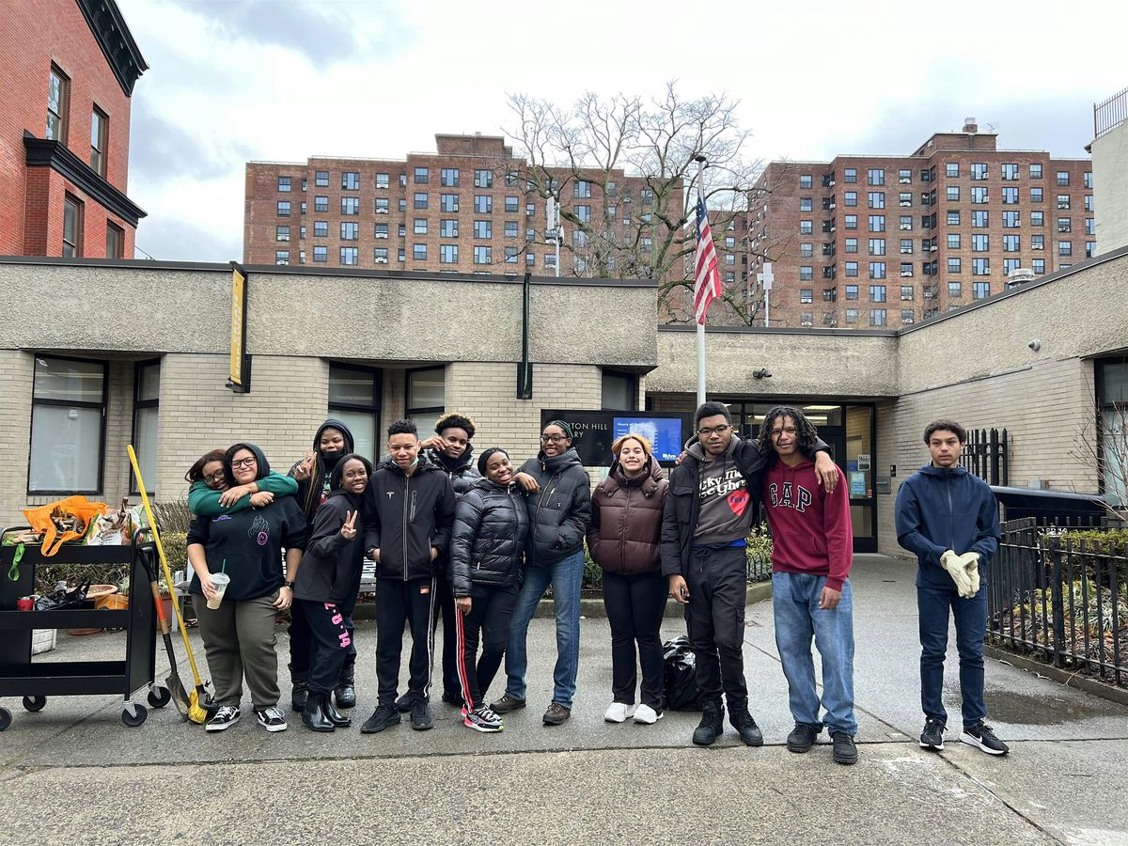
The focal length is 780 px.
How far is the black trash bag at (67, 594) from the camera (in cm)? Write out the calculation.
Edge pixels: (34, 606), (94, 603)
Physical span ≈ 41.5 cm
Apparent span = √((94 - 34)² + (606 - 603)²) = 60 px
Depth = focal length · physical span / apparent span = 780 · 41.5 / 60 = 539.5 cm
